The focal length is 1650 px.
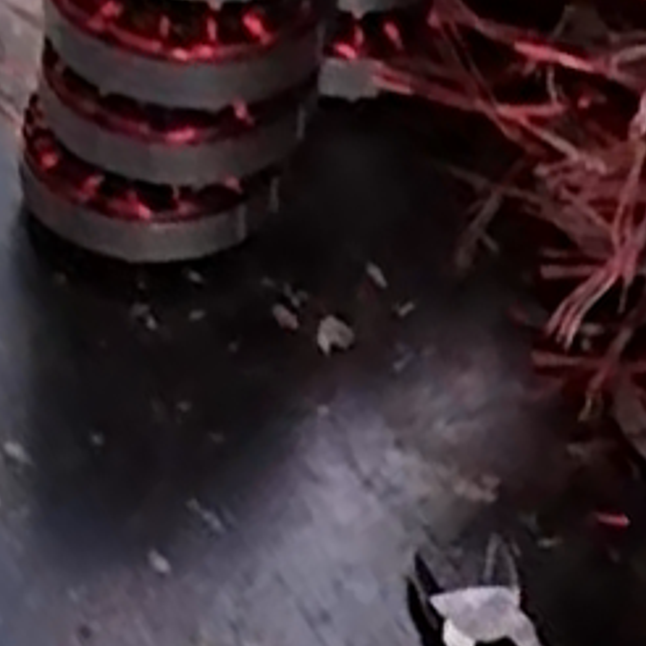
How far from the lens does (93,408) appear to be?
50.0 centimetres

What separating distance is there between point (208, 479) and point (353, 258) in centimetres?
11.4

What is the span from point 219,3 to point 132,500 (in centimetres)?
14.3

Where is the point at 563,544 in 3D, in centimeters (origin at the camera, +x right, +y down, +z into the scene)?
(6.8, 6.3, 46.3)

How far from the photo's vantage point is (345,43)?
0.602 metres

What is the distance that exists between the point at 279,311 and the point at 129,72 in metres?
0.089

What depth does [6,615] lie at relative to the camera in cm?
43.6

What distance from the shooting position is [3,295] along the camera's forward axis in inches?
21.05

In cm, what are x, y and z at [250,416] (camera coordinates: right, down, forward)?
(-2.2, 2.8, 50.2)

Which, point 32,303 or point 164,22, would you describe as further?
point 32,303

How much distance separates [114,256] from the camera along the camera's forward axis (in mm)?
536

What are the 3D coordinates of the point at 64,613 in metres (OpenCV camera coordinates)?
(-0.070, 0.078, 0.438)

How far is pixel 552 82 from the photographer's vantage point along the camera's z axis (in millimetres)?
529

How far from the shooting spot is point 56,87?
1.701 ft

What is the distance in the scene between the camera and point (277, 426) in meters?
0.500

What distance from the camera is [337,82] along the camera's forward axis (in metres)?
0.614

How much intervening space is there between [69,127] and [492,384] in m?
0.152

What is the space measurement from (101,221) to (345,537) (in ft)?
0.466

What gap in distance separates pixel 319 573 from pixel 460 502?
0.052 meters
